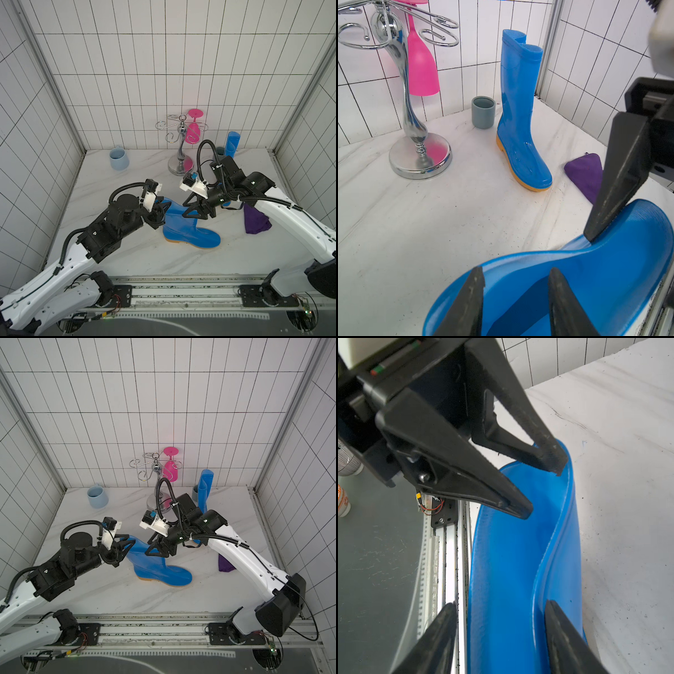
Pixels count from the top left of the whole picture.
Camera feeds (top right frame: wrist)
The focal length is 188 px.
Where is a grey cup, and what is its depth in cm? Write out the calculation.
Pixel: (483, 112)
Edges: (471, 111), (495, 113)
Apparent size = sqrt((495 - 471)^2 + (113 - 111)^2) = 24 px
True size ≈ 7.2 cm
Distance = focal length * true size / apparent size = 188 * 7.2 / 24 = 56.4 cm
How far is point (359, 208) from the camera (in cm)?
37.5
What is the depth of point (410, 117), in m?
0.39
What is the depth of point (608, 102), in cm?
65.0
